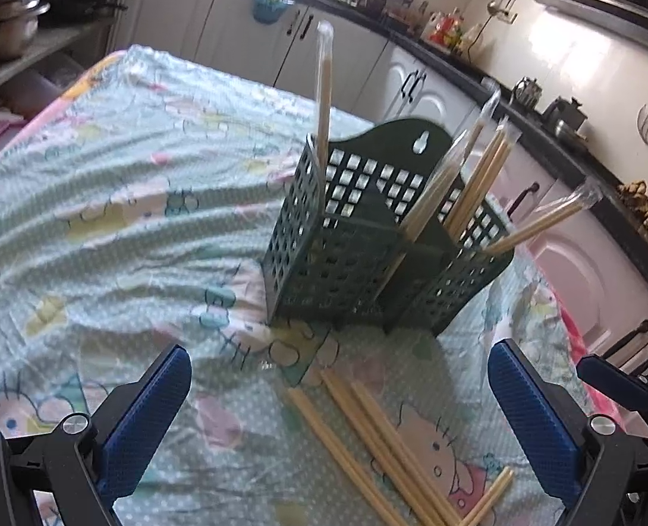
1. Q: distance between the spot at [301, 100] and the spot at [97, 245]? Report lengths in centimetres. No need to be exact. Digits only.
51
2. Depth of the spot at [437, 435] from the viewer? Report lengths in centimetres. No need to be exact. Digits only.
25
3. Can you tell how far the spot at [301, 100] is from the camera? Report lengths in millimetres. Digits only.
639
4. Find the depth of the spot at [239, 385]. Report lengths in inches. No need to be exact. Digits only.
9
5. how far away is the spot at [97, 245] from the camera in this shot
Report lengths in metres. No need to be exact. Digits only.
0.24
